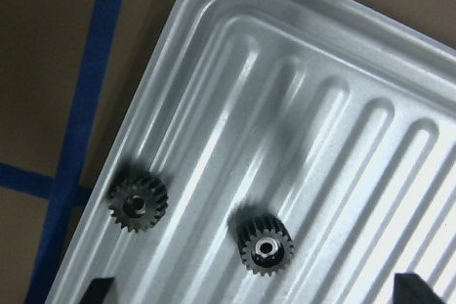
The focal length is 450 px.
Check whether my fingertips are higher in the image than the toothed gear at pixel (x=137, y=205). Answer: No.
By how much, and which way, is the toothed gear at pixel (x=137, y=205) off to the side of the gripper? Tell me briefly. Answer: I'd say 0.044 m left.
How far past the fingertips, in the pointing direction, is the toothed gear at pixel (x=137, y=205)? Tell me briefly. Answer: Around 0.020 m to go.
